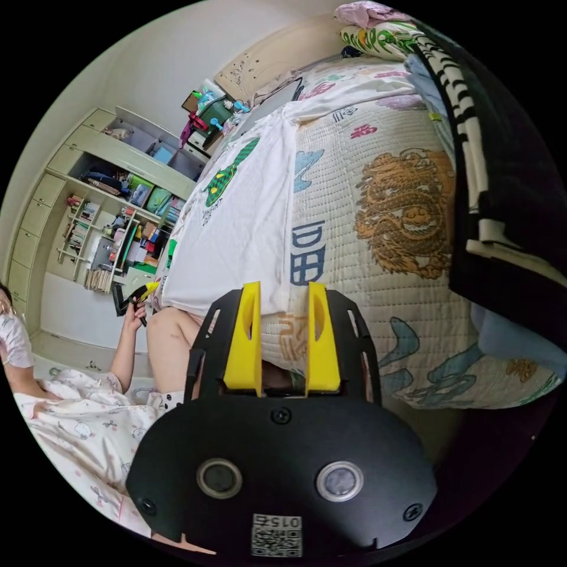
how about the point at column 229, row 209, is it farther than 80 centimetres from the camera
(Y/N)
N
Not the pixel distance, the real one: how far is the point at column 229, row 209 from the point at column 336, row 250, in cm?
38.4 centimetres
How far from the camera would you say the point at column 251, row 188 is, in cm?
40.9 centimetres
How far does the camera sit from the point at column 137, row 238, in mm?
2665 millimetres
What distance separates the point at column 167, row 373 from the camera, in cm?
41.1 centimetres
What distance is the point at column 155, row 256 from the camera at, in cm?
306.4 centimetres
